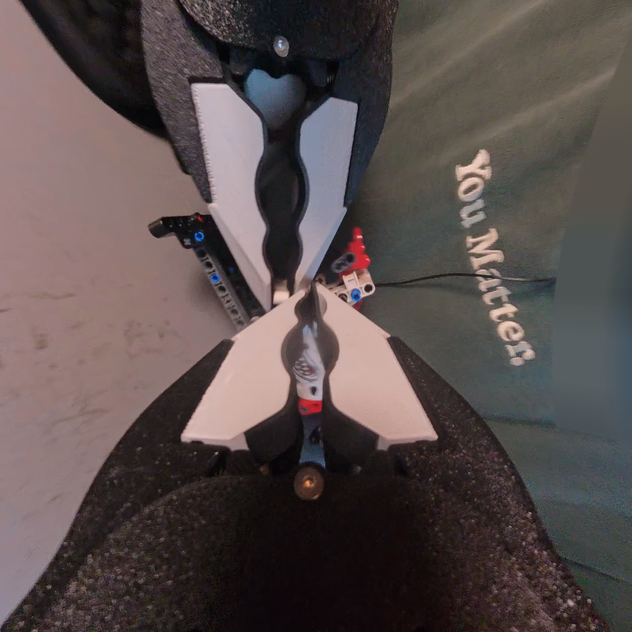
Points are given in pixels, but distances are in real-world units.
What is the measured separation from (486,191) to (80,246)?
21.7 centimetres

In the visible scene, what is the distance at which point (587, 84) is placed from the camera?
12.2cm

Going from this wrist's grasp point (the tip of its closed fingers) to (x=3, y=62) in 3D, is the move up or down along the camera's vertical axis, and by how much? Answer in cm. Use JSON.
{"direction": "up", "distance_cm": 10.1}

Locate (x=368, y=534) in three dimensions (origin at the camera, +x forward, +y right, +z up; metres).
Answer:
(0.045, 0.009, -0.037)

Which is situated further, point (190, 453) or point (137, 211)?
point (137, 211)

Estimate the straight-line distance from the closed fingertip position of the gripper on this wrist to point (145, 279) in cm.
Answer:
10.2

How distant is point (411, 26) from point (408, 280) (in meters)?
0.154

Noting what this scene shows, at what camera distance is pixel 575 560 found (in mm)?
165

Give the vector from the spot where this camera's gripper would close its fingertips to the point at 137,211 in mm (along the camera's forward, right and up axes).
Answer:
(8, -108, 49)

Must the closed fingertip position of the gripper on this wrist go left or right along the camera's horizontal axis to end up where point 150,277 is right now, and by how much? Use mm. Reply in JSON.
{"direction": "left", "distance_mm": 101}

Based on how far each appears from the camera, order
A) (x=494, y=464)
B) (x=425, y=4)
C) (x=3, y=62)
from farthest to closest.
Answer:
(x=425, y=4), (x=3, y=62), (x=494, y=464)

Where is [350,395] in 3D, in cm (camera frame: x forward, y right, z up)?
(7.5, 1.0, -2.2)

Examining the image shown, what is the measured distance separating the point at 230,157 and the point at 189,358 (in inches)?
4.84

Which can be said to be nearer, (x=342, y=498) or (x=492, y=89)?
(x=342, y=498)

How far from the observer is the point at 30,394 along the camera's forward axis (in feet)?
0.358

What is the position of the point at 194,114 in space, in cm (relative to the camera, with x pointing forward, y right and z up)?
(10.0, -4.6, 7.6)

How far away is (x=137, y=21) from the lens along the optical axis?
15.8 cm

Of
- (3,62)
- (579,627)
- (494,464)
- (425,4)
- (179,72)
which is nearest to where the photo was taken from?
(579,627)

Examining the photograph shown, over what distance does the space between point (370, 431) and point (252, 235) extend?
9.8cm

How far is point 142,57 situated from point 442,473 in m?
0.250

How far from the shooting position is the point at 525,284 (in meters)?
0.148

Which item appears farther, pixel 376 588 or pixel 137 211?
pixel 137 211

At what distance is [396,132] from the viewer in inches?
6.67

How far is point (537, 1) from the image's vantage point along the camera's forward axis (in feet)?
0.428

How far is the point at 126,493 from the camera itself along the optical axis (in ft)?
0.177

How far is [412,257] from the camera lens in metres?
0.178

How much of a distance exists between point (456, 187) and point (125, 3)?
22.1cm
